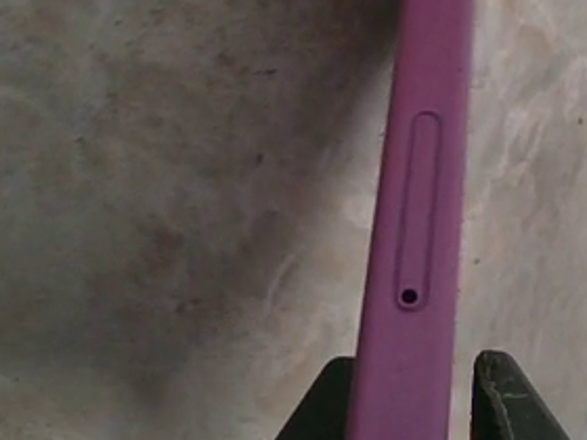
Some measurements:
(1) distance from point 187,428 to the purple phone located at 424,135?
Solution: 6.5 cm.
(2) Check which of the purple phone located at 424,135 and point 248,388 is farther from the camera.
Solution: Point 248,388.
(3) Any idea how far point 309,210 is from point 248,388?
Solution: 3.1 cm.
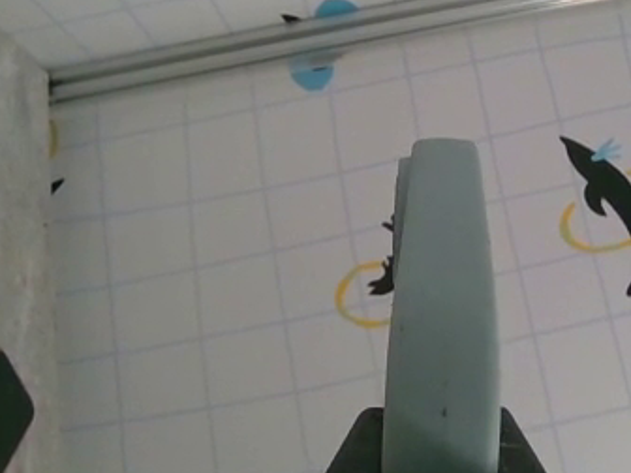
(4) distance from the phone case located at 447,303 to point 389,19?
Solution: 74.7 cm.
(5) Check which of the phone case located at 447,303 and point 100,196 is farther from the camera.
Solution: Point 100,196.
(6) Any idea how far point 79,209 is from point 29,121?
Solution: 11.9 cm.
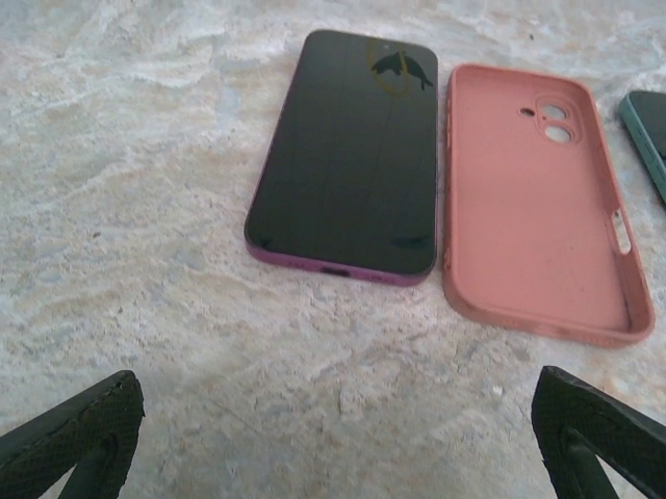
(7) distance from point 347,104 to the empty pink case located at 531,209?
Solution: 9.4 cm.
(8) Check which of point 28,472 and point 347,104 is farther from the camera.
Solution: Point 347,104.
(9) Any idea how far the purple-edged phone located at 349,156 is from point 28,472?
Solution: 14.2 cm.
